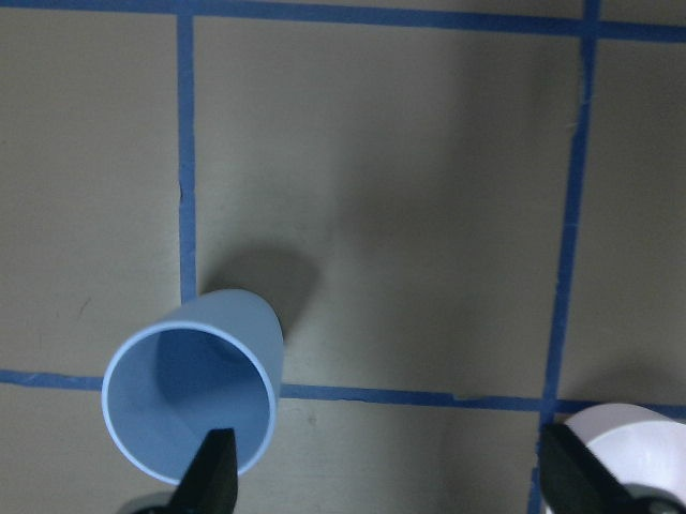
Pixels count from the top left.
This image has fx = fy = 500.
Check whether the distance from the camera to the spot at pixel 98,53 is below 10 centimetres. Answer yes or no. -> no
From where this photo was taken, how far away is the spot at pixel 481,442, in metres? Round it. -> 0.37 metres
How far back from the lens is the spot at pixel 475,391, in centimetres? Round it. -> 36 centimetres
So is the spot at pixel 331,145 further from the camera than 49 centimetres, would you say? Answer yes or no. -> no
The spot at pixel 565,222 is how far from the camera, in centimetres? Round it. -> 33 centimetres
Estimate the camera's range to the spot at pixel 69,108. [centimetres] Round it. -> 32 centimetres
